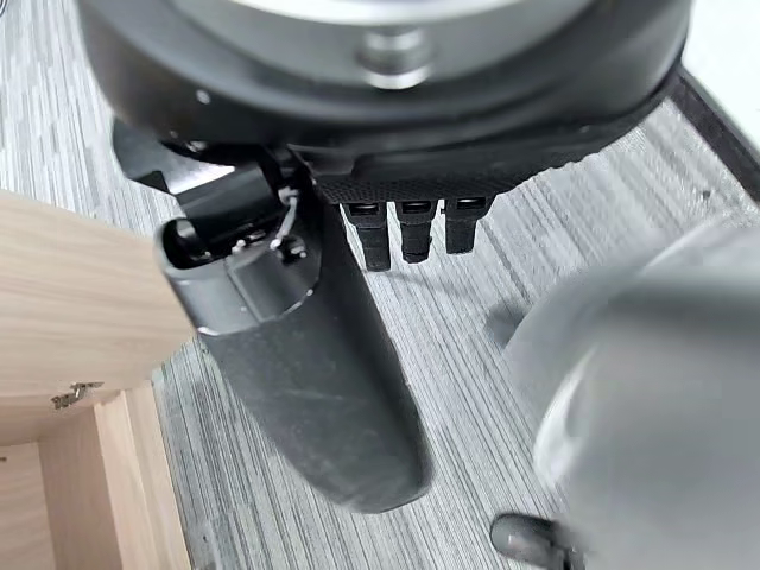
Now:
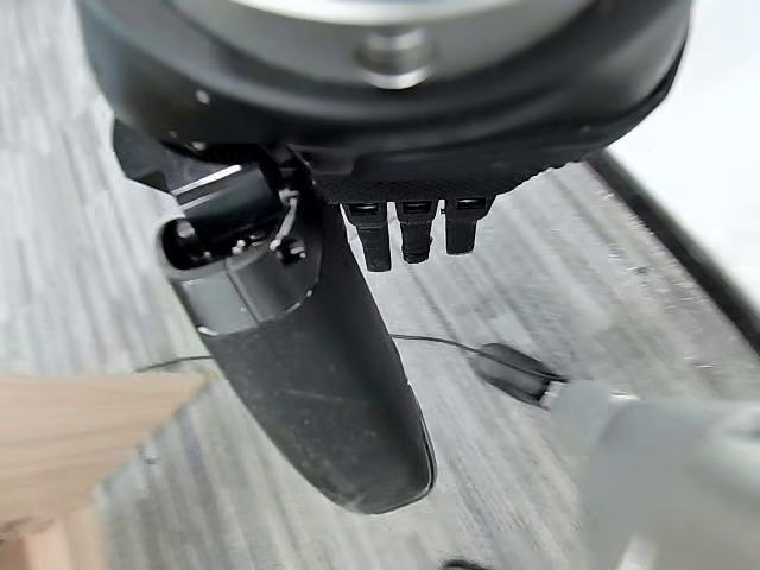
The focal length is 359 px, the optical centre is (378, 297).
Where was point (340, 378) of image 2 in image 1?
on the gripper
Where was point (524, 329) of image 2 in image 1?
[572, 248]
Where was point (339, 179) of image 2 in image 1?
on the gripper
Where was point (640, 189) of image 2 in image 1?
[715, 110]
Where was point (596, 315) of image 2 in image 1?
[651, 236]
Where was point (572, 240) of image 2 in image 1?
[636, 160]
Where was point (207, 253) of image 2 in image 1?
on the gripper
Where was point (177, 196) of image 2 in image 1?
on the gripper
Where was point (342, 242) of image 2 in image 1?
on the gripper
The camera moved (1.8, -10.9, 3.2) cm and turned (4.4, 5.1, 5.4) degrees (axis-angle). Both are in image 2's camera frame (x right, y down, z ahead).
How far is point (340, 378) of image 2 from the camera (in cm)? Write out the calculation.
Match in image 1: it moves with the camera, so can't triangulate
Estimated depth: about 7.2 cm
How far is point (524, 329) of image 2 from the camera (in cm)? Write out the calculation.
Match in image 1: (572, 248)
Lens distortion: small
Without the rotation = (572, 248) rotated by (-4.4, -5.1, -5.4) degrees = (527, 262)
Shift in y = 262 - 329 = -67 px
Pixels from centre = 262 - 297 = -35 px
Depth = (focal length * move down - pixels from centre * move ahead) / shift = (359 * (-10.9) - (-35) * 3.2) / (-67) = (-3913.1 - (-112)) / (-67) = -3801.1 / (-67) = 56.7 cm
